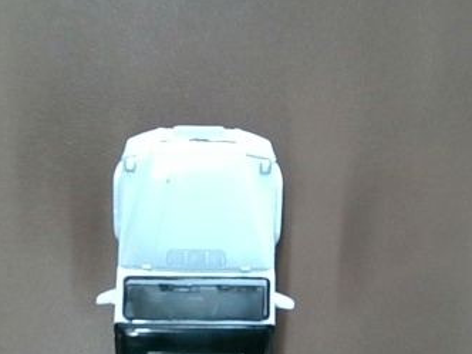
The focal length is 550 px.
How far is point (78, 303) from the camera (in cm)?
19.7
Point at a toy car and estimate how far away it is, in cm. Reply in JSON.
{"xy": [195, 300], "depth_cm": 15.2}
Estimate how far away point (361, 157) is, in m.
0.187
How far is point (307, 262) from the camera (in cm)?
19.4
